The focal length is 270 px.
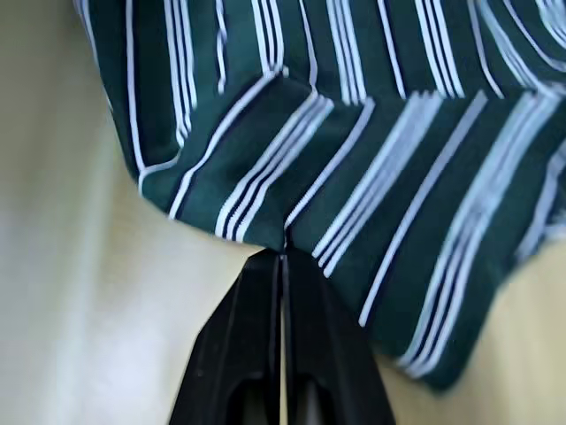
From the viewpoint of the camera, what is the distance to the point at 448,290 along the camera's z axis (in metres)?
0.111

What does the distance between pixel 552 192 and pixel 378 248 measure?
0.078 m

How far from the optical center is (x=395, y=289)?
111 mm

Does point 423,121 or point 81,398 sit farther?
point 423,121

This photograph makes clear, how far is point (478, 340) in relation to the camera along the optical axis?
0.110 m

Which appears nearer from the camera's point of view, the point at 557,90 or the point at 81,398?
the point at 81,398

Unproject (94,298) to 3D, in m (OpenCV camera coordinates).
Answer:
(-0.076, 0.028, 0.107)

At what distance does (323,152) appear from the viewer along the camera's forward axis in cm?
11.9

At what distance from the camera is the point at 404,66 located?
13.6 cm

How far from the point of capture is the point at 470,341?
0.357 ft

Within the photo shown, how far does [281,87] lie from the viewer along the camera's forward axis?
122 mm

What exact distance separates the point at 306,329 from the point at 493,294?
0.321ft

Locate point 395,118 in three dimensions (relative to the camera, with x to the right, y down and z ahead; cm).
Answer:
(5.3, -5.2, 12.8)

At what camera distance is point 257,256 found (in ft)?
0.276

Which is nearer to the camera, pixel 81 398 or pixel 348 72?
pixel 81 398

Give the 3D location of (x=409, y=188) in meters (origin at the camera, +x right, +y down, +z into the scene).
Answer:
(0.054, -0.018, 0.117)

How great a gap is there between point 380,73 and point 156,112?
0.362 ft

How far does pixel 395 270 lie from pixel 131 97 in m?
0.139

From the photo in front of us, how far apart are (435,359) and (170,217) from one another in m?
0.122

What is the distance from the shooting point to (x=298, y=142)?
118 mm

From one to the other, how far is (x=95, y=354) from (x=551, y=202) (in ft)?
0.633
